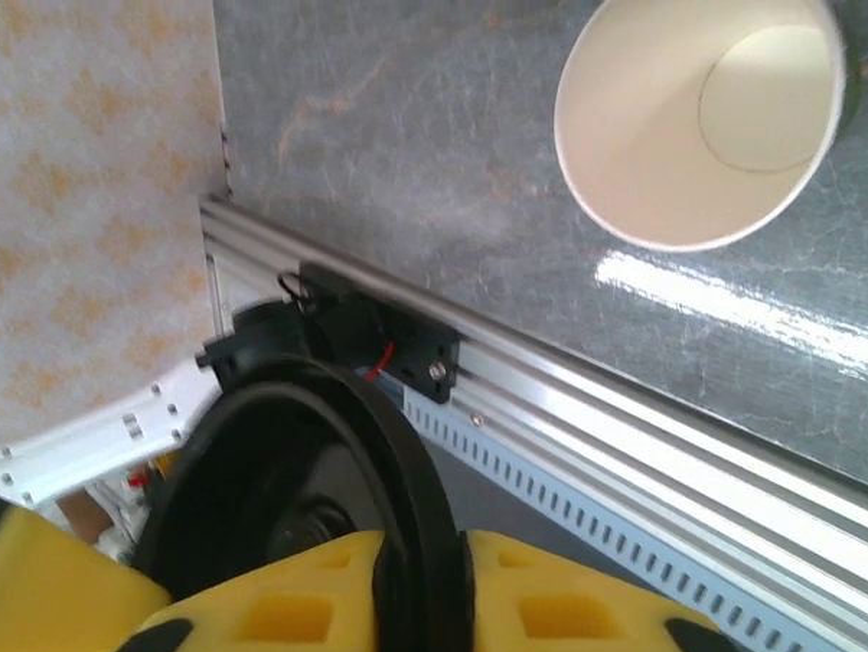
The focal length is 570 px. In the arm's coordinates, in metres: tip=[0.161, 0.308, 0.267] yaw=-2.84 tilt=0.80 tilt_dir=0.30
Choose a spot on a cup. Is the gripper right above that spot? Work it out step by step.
Cup: pixel (700, 107)
Going straight down, the gripper lands at: (827, 246)
Error right in the picture ≈ -0.064 m
Error up in the picture ≈ 0.056 m
Picture right, in the arm's axes = (cos(yaw), sin(yaw)) = (cos(-2.84), sin(-2.84)) = (-0.955, -0.297)
Picture up, in the arm's axes = (-sin(yaw), cos(yaw)) = (0.297, -0.955)
Move = error right × picture right + error up × picture up = -0.064 × (-0.955, -0.297) + 0.056 × (0.297, -0.955) = (0.078, -0.034) m
Target = tip + move = (0.161, 0.308) + (0.078, -0.034) = (0.239, 0.274) m
Distance to move = √(0.078² + (-0.034)²) = 0.085 m
Lined up (within 0.02 m)? 0.085 ≥ 0.02, so no
